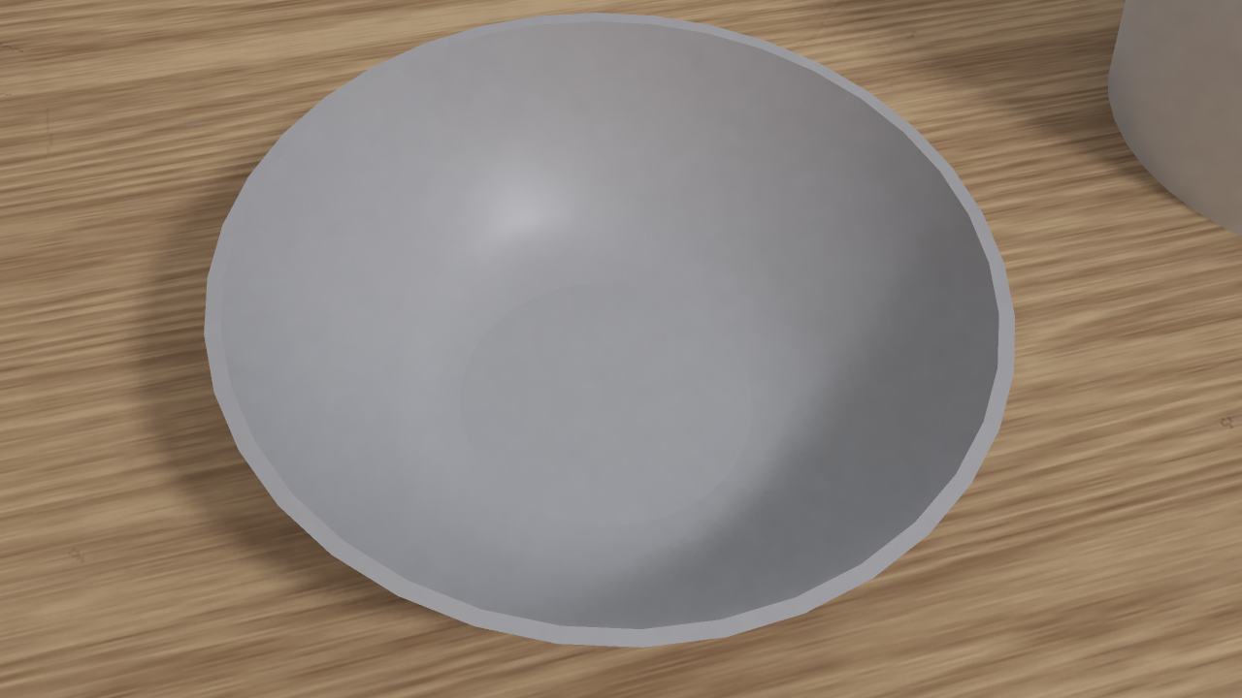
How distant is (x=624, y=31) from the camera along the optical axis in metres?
0.28

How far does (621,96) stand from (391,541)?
0.12 meters

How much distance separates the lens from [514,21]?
0.28 m

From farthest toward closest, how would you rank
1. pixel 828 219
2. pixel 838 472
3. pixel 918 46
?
pixel 918 46 → pixel 828 219 → pixel 838 472

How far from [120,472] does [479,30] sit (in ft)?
0.40

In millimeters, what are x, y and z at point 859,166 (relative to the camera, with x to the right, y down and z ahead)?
(52, -40, 275)

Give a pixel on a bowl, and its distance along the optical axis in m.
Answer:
(609, 330), 0.284 m

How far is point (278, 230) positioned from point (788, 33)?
168mm

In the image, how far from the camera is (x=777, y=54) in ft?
0.91

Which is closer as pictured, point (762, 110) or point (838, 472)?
point (838, 472)

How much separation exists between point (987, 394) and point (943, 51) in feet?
0.52

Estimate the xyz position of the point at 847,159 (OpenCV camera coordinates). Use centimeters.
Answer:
(5.0, -4.2, 27.6)

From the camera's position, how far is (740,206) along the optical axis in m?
0.29

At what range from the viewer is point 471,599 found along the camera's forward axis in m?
0.21

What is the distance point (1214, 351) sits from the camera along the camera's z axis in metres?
0.29

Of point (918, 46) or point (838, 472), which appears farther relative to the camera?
point (918, 46)

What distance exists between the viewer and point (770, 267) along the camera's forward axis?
0.29m

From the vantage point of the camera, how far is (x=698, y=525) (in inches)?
10.02
